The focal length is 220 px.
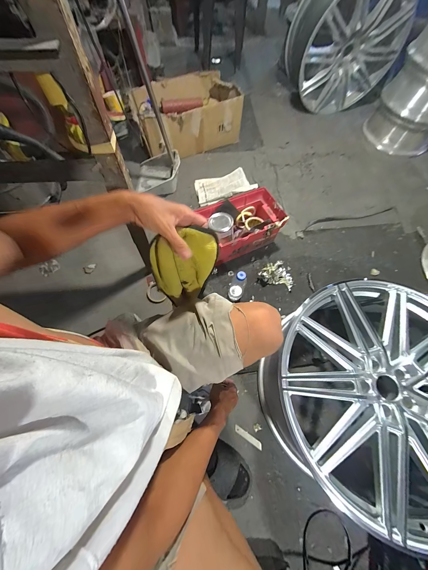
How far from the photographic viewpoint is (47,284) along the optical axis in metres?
0.927

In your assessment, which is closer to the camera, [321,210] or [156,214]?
[156,214]

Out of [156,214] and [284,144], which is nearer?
[156,214]

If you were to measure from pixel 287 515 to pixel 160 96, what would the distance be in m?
1.849

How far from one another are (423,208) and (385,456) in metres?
1.196

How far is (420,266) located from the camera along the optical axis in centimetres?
99.2

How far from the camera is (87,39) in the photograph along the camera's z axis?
0.840 metres

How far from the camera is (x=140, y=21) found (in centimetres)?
111.1

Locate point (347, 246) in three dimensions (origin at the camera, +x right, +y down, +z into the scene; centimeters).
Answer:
(62.4, -18.1, 100.5)

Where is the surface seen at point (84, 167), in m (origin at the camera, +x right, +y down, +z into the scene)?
(-0.314, -0.286, 0.524)

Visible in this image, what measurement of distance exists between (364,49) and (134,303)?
179.2cm

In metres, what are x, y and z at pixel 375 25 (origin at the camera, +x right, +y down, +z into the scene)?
(0.808, -1.294, 1.075)

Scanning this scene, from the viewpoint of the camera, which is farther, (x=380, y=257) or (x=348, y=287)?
(x=380, y=257)

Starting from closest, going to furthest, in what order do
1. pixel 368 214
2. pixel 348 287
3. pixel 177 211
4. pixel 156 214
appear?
pixel 156 214 → pixel 177 211 → pixel 348 287 → pixel 368 214

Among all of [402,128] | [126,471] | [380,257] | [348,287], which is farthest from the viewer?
[402,128]

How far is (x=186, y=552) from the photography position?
0.390 metres

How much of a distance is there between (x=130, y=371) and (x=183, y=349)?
13.9 centimetres

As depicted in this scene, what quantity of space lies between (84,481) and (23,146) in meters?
1.100

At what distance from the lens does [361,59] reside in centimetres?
121.2

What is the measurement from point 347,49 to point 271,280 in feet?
4.500

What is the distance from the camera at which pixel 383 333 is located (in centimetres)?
60.1

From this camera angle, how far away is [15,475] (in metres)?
0.136

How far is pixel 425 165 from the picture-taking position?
124.4cm
